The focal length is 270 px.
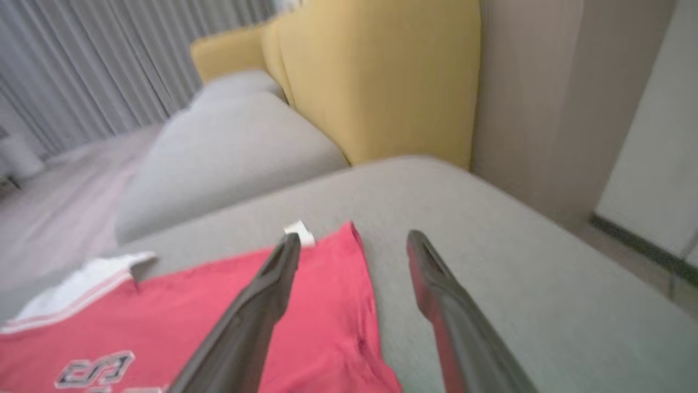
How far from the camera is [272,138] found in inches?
28.45

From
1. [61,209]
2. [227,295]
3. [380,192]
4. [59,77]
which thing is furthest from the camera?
[59,77]

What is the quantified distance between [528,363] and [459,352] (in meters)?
0.183

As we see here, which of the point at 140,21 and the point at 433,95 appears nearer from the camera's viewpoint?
the point at 433,95

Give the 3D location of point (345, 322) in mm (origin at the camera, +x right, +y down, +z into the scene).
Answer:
(-3, 88, 224)

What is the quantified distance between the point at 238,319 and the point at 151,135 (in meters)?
3.287

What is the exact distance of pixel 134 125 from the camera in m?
2.996

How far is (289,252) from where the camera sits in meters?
0.096

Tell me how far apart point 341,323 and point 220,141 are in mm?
708

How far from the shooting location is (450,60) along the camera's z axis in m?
0.542

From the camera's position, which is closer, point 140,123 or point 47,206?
point 47,206

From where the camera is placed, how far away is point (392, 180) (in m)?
0.421

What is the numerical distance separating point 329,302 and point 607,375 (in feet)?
0.705

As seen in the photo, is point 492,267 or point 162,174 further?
point 162,174

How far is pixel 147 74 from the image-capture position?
2.812 metres

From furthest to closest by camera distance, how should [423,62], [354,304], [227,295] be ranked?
[423,62] → [227,295] → [354,304]

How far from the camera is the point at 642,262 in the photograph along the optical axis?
0.628 metres

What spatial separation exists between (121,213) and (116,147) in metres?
2.673

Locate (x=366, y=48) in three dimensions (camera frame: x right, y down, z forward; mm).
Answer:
(31, -316, 498)

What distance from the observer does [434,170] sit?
0.443 meters

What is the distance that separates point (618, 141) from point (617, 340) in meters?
0.624

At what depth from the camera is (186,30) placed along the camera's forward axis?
8.969 feet

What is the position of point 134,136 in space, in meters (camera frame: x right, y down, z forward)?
(-2.231, -0.851, 2.731)
